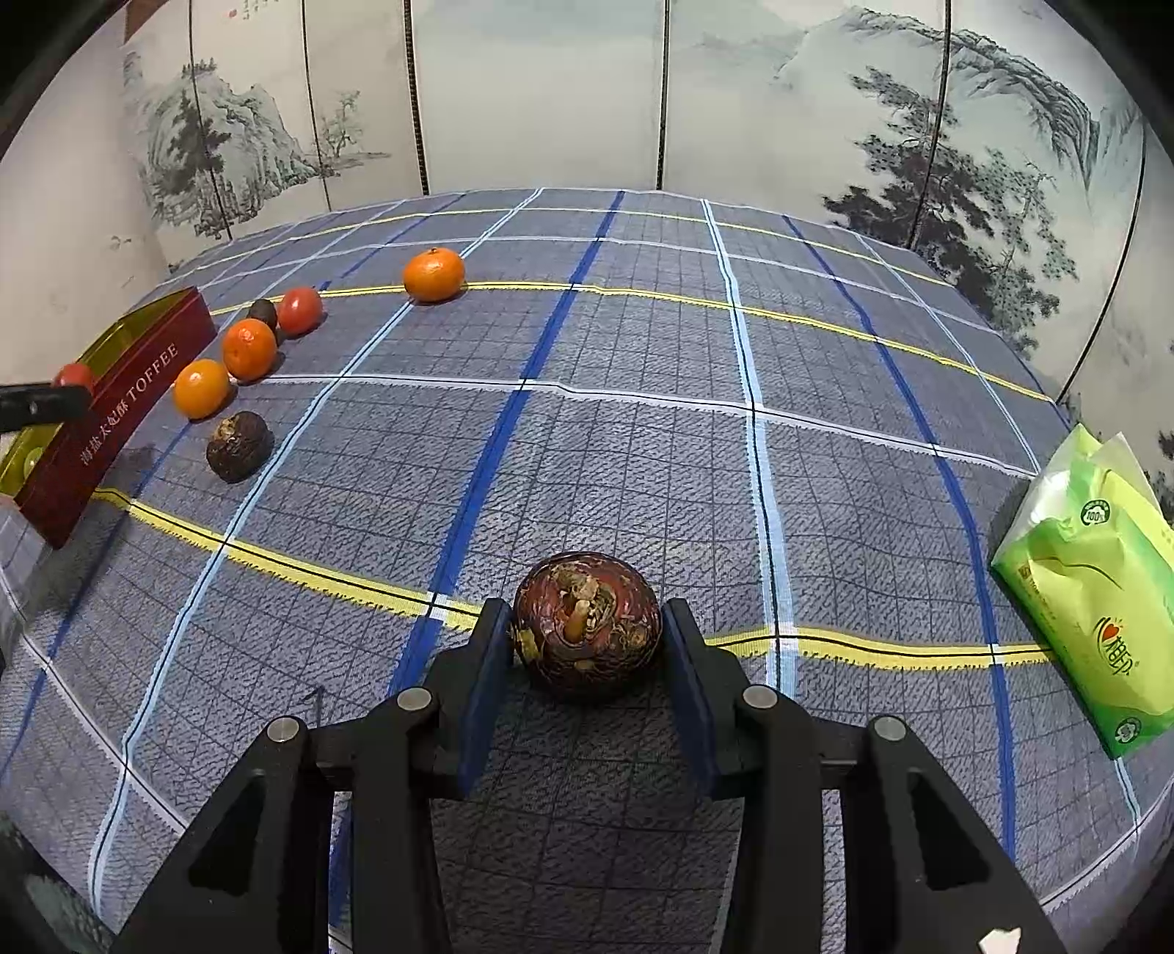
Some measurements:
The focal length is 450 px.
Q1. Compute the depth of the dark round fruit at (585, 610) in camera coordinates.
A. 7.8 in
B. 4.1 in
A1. B.

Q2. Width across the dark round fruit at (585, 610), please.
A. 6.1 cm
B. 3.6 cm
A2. B.

